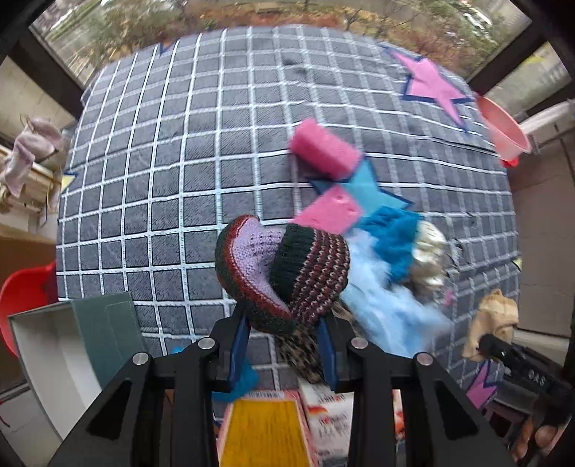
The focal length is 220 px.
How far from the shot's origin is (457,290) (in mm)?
296

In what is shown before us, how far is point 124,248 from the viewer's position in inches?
10.41

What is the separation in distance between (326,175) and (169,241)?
0.232m

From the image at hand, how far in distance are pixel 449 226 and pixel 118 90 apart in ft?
2.218

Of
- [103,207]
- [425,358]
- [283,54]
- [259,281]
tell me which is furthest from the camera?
[283,54]

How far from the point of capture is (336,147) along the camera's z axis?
26.4 cm

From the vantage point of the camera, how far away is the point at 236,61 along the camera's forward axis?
0.303 metres

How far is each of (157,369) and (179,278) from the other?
9.03 inches

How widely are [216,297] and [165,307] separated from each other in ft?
0.256

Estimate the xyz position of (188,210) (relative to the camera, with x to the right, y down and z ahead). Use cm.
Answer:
(-13.2, -3.3, 28.0)

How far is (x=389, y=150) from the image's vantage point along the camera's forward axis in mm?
314

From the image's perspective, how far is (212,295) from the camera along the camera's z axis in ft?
0.883

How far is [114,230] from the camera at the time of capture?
26.5 centimetres

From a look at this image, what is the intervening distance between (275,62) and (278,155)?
0.195 m

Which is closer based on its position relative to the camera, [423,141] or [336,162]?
[336,162]

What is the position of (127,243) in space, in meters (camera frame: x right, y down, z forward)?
(-0.232, 0.012, 0.266)

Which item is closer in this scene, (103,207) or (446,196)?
(103,207)

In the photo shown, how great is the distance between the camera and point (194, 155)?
289 millimetres

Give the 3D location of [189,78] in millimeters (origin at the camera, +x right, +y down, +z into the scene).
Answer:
(-169, -275, 297)

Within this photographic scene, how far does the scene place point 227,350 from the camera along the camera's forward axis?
7.3 cm

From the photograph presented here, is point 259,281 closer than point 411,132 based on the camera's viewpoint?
Yes

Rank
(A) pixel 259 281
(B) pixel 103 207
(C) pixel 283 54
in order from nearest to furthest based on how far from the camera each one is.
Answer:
(A) pixel 259 281, (B) pixel 103 207, (C) pixel 283 54

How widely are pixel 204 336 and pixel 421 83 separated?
0.621m
